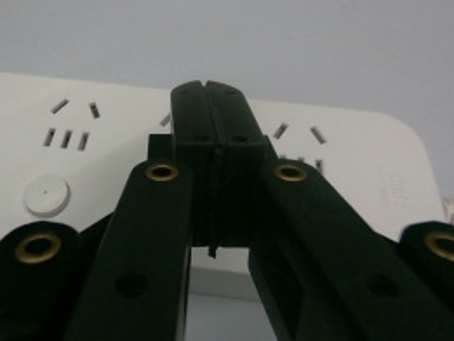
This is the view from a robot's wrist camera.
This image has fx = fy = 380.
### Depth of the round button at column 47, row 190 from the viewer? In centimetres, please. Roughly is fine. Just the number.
12

